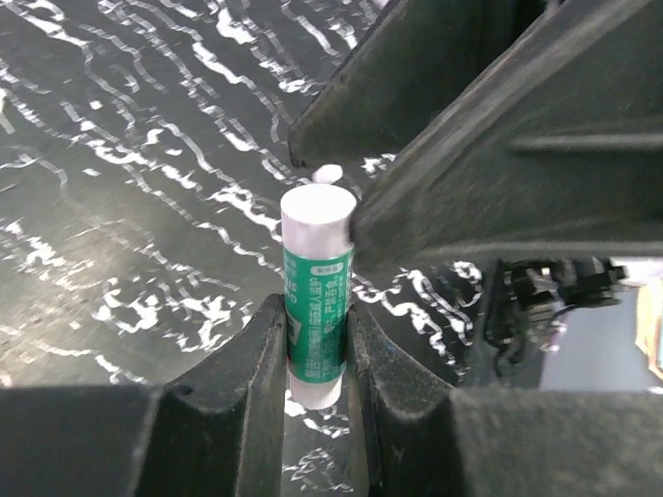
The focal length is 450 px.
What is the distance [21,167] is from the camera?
309 millimetres

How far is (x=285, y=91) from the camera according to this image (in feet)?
1.548

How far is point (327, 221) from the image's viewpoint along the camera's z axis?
107mm

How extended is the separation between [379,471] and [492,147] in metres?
0.060

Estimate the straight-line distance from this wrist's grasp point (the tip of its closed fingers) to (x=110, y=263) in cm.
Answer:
23.4

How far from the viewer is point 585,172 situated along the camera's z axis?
0.298 ft

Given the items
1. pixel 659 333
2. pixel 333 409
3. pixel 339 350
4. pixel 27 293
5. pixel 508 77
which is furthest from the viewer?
pixel 659 333

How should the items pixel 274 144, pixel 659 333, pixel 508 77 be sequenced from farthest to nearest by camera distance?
pixel 659 333 > pixel 274 144 > pixel 508 77

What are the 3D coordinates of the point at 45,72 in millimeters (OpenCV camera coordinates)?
(-220, -135, 337)

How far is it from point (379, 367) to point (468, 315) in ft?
1.554

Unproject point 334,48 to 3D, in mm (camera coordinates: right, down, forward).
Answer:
(3, -240, 538)

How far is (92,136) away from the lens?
0.344m

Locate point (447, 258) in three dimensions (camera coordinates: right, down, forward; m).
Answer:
(0.024, 0.002, 0.093)

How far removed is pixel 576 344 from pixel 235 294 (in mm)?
529

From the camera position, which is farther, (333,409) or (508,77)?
(333,409)

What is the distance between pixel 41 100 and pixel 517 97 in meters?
0.364

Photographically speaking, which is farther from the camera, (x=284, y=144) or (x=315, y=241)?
(x=284, y=144)

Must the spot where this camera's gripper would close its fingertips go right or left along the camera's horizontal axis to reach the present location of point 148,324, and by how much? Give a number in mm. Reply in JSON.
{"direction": "left", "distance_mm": 130}

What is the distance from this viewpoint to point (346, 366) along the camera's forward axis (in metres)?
0.139

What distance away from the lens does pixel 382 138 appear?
15.0cm

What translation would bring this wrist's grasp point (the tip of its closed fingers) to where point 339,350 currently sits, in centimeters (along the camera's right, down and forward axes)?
(0.7, 1.2, -1.3)

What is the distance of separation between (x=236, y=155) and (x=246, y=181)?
0.086 feet

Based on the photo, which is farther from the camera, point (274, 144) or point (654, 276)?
point (654, 276)

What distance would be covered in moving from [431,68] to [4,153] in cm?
30.6

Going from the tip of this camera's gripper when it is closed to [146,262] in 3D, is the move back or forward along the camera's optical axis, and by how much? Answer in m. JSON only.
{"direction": "forward", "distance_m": 0.189}

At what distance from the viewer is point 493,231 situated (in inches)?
3.63

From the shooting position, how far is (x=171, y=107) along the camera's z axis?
390mm
